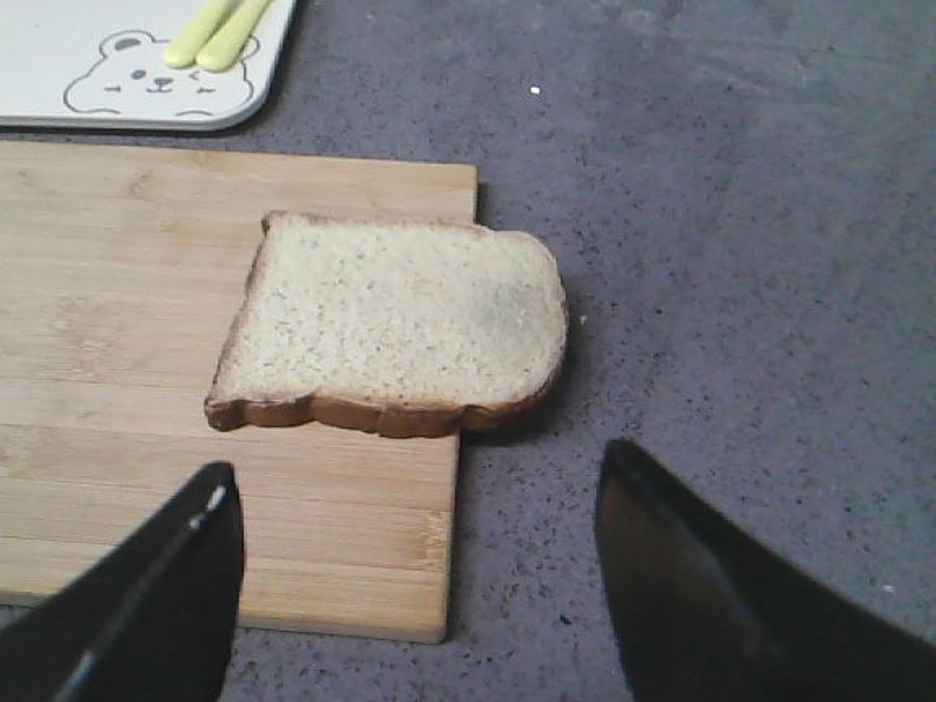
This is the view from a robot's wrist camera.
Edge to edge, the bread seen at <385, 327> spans 134 millimetres.
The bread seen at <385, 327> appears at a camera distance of 325 millimetres.
